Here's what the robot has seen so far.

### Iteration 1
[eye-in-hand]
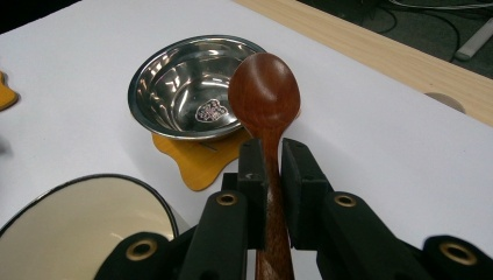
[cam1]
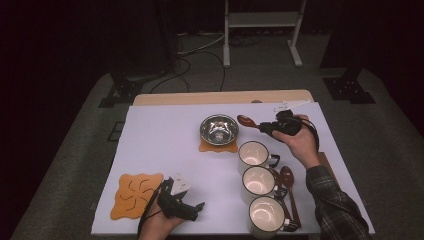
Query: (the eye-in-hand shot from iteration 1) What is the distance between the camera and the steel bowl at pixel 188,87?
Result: 27.6 centimeters.

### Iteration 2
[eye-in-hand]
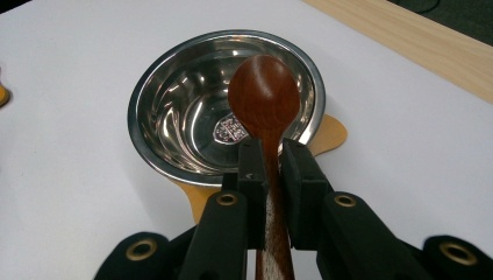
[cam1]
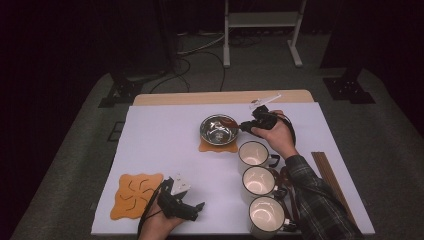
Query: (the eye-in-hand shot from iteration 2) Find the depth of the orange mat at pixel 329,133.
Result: 20.7 centimeters.
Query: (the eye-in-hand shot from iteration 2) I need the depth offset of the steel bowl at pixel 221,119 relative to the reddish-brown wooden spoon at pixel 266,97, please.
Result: 7.0 centimeters.
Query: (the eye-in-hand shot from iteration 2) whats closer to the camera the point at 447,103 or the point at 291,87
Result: The point at 291,87.
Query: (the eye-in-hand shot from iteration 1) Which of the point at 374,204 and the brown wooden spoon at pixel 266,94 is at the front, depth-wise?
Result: The brown wooden spoon at pixel 266,94.
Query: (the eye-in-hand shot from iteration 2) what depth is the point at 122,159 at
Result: 21.5 centimeters.
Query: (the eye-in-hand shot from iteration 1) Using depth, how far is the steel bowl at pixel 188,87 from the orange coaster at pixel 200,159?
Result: 8.7 centimeters.
